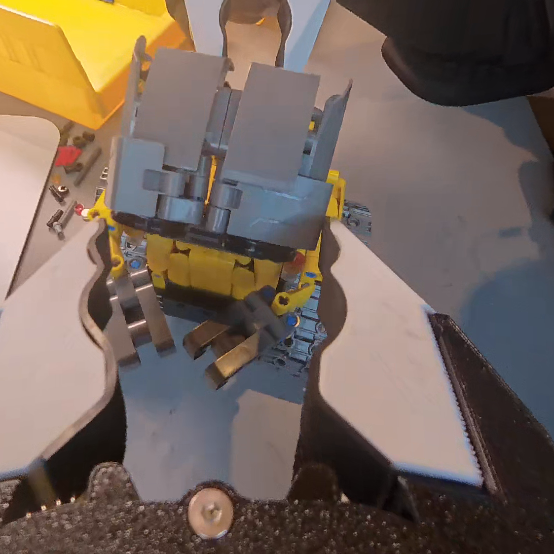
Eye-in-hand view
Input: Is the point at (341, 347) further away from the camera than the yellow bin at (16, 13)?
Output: No
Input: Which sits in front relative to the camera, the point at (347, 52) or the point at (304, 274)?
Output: The point at (304, 274)
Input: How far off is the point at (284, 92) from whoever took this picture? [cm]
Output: Approximately 12.9 cm
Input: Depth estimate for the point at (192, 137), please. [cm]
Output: Approximately 12.7 cm
